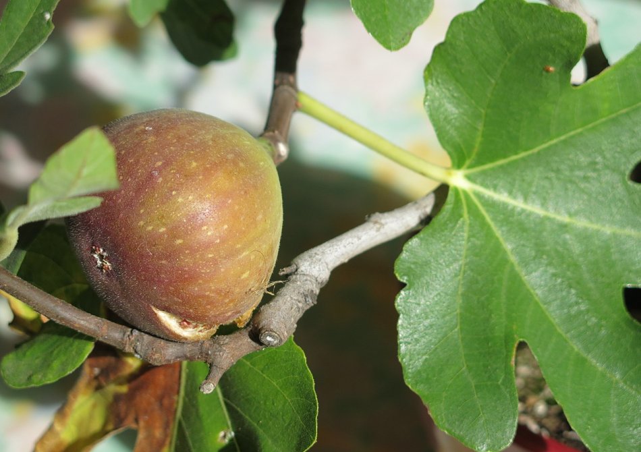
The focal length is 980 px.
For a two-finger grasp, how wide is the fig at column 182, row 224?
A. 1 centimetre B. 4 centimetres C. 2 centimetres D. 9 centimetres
B
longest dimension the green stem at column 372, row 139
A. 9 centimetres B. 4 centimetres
B
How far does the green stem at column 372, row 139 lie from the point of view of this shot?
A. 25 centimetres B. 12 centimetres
A
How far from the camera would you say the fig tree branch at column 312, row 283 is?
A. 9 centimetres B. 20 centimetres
B
